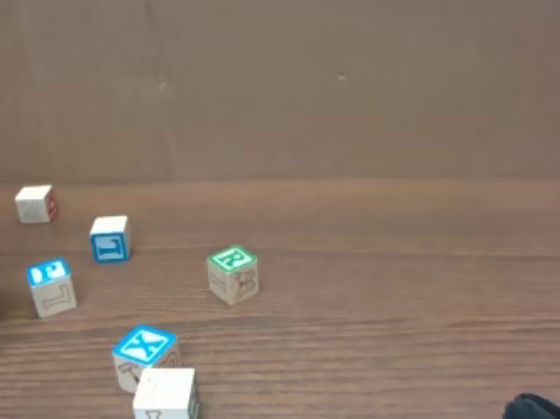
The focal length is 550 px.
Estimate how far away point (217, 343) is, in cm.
38.1
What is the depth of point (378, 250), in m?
0.474
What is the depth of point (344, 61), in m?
0.564
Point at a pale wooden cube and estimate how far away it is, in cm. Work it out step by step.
Pixel: (230, 264)
Opposite edges: (233, 245), (233, 303)
Apparent size = 303 − 245 = 58 px
Actual size ≈ 4.4 cm
Distance = focal length × actual size ÷ apparent size = 550 × 4.4 ÷ 58 = 41.7 cm
